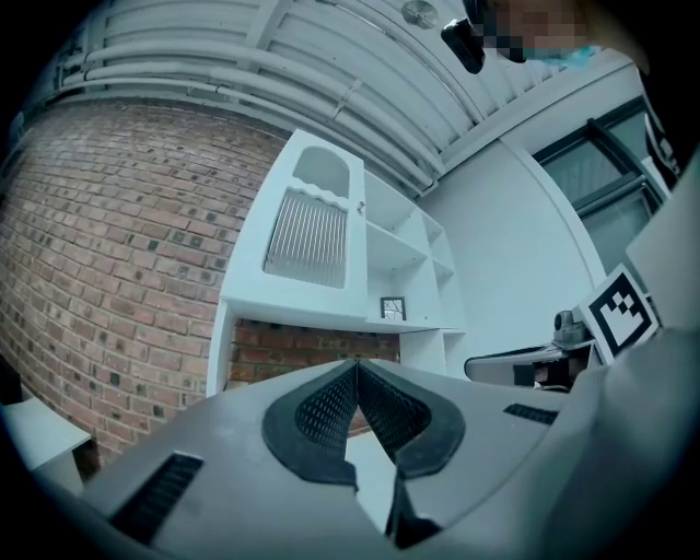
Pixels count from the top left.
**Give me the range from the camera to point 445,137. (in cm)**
116.5 cm

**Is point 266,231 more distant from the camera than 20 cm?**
Yes

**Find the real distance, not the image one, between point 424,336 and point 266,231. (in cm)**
66.7 cm

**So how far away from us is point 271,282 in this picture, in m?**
0.280 m

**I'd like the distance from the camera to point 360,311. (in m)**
0.360 m

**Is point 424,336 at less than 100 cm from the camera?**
Yes

